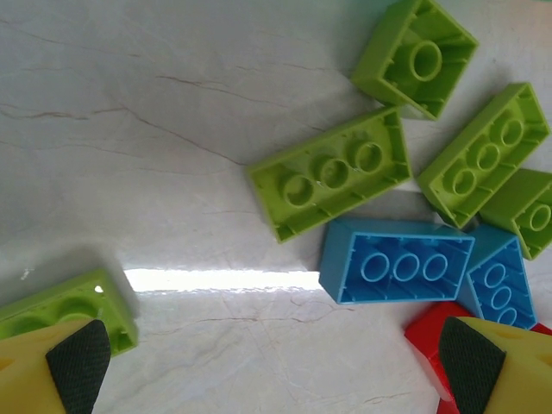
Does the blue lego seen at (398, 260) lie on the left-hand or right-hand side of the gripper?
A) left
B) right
B)
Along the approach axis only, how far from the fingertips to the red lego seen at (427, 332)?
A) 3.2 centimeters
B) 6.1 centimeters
B)
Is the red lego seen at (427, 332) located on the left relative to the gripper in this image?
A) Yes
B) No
B)
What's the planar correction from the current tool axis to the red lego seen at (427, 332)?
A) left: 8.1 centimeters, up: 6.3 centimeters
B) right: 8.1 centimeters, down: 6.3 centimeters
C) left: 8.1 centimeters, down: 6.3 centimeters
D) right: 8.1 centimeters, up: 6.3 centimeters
B)
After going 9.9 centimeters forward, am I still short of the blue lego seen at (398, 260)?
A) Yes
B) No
B)
